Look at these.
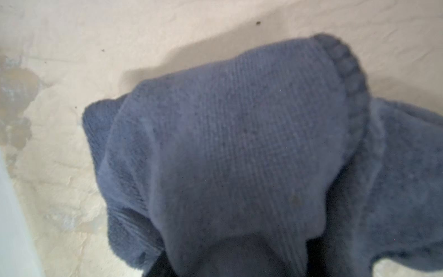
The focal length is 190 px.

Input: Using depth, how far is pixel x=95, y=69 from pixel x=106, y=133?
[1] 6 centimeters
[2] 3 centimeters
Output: [1] 6 centimeters
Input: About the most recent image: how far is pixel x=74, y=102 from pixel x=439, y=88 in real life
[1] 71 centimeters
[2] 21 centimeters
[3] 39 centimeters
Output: [2] 21 centimeters
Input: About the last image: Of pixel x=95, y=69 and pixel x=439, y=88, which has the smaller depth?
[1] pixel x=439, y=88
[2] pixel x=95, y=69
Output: [1] pixel x=439, y=88
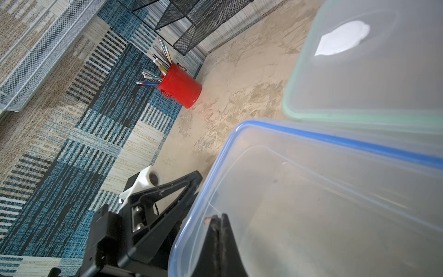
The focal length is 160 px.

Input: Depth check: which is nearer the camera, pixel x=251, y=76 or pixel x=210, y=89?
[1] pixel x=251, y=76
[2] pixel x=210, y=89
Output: [1] pixel x=251, y=76
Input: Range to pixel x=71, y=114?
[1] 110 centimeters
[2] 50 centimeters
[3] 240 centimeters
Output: [2] 50 centimeters
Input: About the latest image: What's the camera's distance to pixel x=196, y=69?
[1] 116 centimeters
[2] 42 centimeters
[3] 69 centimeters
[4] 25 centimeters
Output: [3] 69 centimeters
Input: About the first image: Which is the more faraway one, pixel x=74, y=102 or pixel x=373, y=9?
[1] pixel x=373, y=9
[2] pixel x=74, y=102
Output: [2] pixel x=74, y=102
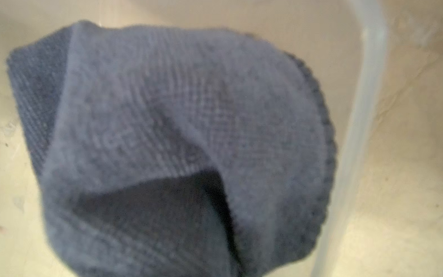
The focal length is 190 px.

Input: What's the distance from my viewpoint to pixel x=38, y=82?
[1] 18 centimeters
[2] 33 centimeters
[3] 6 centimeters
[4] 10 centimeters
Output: [3] 6 centimeters
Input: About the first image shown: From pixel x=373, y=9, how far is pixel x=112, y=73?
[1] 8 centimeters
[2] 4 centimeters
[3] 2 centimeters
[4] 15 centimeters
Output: [4] 15 centimeters
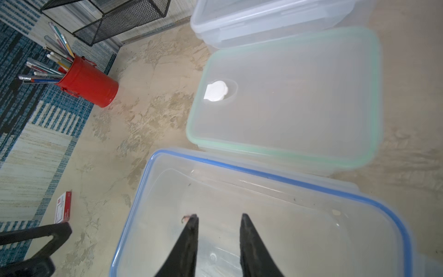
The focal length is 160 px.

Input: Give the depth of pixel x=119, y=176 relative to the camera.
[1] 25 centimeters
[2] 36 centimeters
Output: [2] 36 centimeters
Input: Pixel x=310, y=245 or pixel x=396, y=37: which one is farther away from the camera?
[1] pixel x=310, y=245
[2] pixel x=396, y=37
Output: [2] pixel x=396, y=37
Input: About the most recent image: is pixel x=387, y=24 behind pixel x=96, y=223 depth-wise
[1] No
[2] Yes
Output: [1] No
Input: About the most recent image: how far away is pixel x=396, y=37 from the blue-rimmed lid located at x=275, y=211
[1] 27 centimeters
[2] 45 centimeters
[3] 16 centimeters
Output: [1] 27 centimeters
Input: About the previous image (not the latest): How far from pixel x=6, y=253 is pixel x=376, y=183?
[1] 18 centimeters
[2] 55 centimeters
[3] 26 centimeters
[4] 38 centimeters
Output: [4] 38 centimeters
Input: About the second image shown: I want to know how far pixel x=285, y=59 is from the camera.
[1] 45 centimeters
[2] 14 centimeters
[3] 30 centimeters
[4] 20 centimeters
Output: [3] 30 centimeters
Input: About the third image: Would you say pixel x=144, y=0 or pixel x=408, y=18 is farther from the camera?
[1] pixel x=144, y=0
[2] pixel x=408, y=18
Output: [1] pixel x=144, y=0
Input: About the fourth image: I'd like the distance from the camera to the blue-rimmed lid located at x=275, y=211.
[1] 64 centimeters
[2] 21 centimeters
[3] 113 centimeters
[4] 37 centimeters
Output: [2] 21 centimeters
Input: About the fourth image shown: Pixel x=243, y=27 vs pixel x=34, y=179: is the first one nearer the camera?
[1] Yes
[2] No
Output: [1] Yes
